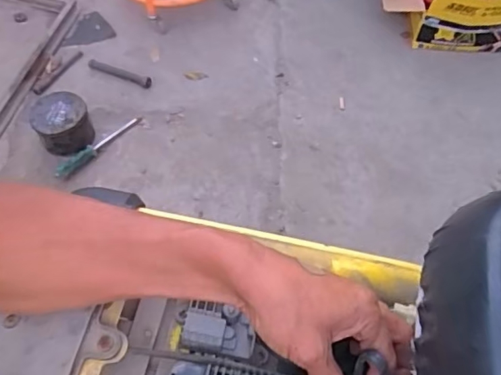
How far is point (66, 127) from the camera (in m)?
1.184
